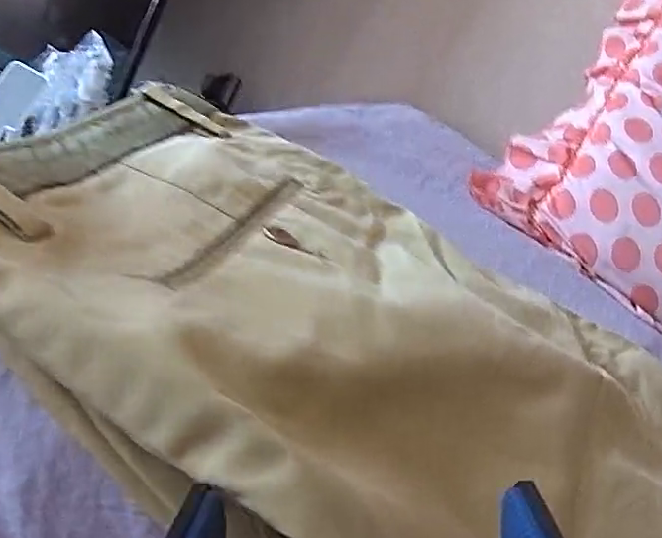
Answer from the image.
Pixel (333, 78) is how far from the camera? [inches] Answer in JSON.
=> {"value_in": 29.8}
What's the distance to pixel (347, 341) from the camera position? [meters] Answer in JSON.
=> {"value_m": 0.176}
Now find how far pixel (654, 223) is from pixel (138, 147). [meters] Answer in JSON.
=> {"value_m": 0.415}
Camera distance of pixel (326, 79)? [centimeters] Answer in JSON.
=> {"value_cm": 76.1}
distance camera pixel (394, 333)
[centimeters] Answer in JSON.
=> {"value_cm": 18.9}
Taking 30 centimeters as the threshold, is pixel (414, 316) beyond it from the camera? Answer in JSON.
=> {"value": false}
